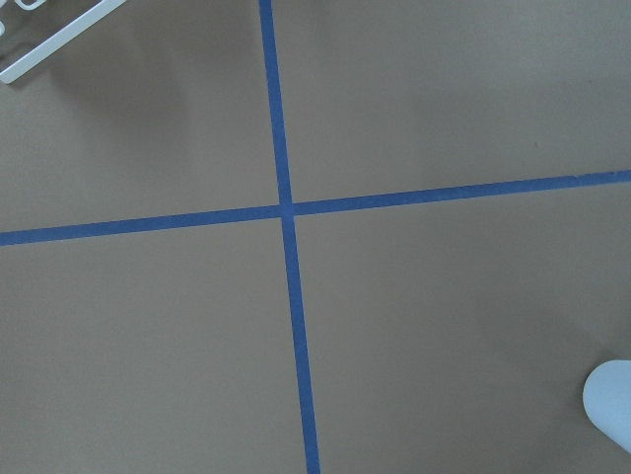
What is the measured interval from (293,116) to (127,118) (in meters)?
0.128

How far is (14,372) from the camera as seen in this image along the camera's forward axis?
1.120ft

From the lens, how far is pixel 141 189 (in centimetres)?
35.3

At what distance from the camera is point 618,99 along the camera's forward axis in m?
0.375

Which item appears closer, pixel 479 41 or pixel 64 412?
pixel 64 412

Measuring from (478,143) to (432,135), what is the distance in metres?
0.038

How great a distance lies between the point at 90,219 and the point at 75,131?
2.73 inches

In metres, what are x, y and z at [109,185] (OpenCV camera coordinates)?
(-0.158, -0.042, 0.352)

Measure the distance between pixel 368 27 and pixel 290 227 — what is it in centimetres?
17.3

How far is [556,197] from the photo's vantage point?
1.208 feet

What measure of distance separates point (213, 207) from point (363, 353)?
0.529ft

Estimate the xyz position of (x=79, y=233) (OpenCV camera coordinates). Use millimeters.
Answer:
(-180, -5, 349)

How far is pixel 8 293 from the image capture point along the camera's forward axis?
0.344m

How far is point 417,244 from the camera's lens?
36.1cm

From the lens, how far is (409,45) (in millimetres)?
370

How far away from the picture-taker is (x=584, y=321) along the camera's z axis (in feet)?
1.192

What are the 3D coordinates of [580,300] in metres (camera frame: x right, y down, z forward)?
(0.210, 0.048, 0.364)

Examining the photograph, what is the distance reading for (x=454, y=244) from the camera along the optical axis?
36.2 cm

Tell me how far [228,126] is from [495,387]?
291mm

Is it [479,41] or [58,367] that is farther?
[479,41]
